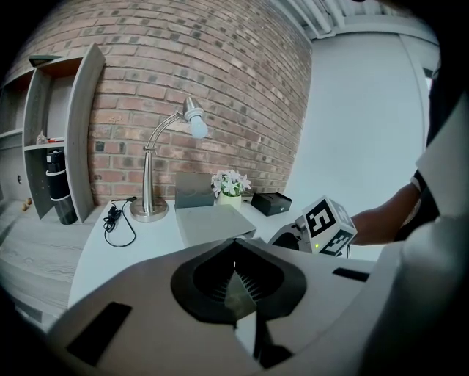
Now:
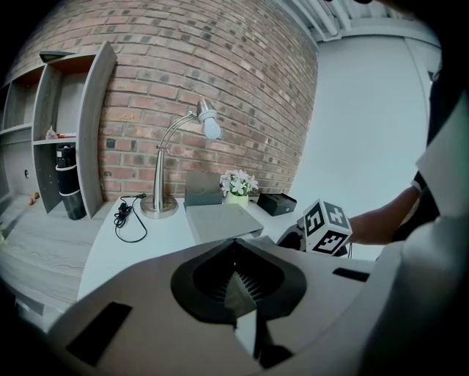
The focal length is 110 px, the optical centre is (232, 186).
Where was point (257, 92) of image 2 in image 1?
[249, 89]
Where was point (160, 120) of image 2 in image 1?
[148, 120]
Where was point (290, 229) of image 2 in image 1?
[283, 230]
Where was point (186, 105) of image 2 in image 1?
[175, 105]
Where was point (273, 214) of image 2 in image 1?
[267, 214]
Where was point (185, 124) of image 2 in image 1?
[173, 124]
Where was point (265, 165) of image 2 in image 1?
[259, 164]
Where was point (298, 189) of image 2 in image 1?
[293, 187]
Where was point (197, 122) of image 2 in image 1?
[185, 121]
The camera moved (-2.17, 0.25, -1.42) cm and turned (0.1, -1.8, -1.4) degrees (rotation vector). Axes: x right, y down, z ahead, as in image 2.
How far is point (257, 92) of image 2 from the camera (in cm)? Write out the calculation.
In image 1: (249, 89)
Lens distortion: too large to triangulate
Depth ≈ 51.0 cm
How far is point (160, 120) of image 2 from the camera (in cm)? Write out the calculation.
In image 1: (148, 120)
Lens distortion: too large to triangulate
Depth ≈ 36.1 cm
